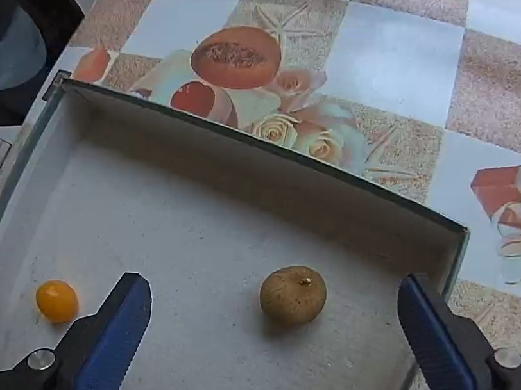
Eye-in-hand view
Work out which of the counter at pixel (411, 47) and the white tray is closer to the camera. the white tray
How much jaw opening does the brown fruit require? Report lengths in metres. 0.026m
